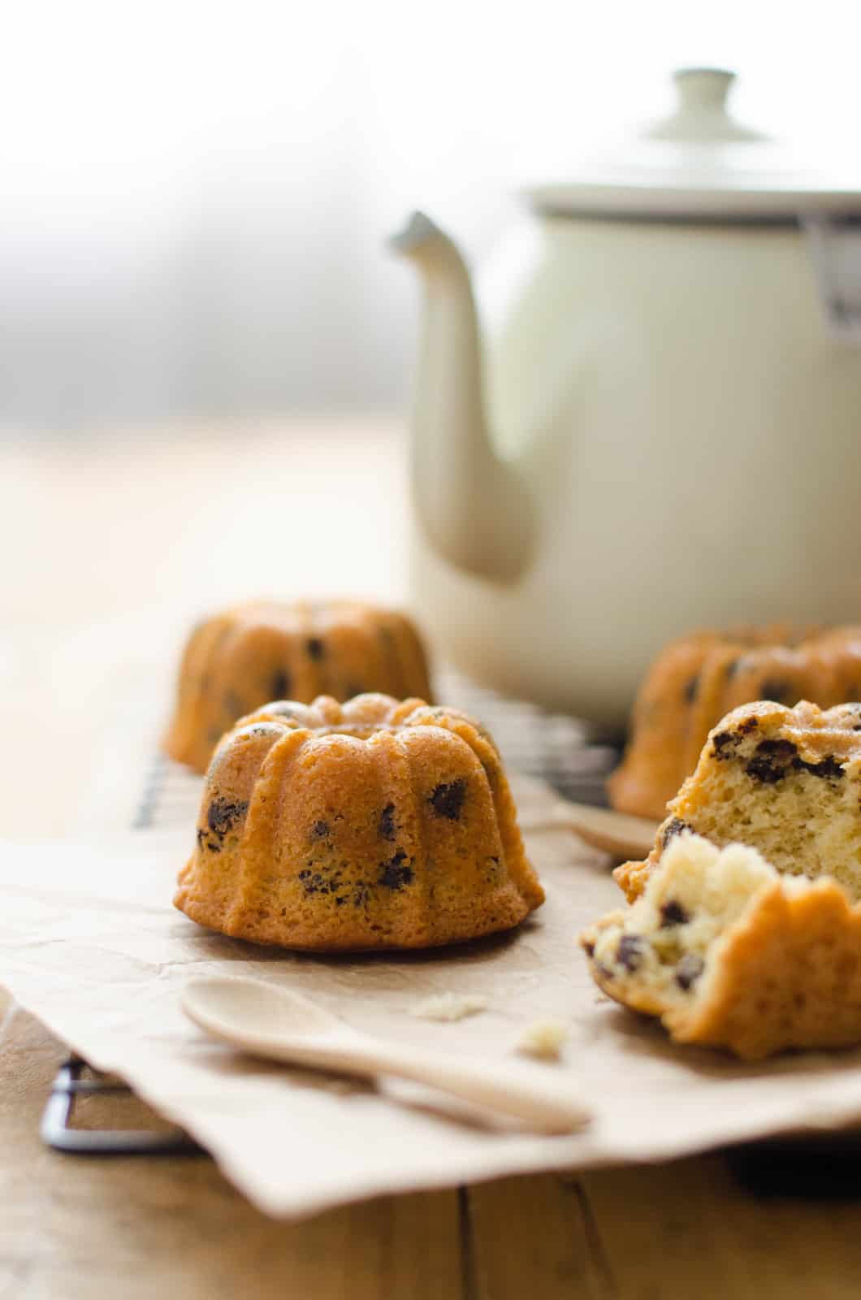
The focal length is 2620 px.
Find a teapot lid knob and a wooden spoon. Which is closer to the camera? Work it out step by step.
Teapot lid knob: at (701, 110), depth ≈ 77.2 cm
Wooden spoon: at (369, 1055), depth ≈ 52.0 cm
Depths: 52.0 < 77.2
Closer to the camera: wooden spoon
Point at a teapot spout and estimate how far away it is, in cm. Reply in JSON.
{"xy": [458, 428], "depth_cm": 75.9}
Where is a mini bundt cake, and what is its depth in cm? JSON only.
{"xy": [356, 829], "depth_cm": 60.2}
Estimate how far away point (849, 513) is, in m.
0.751
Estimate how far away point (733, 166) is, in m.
0.747
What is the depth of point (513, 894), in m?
0.617
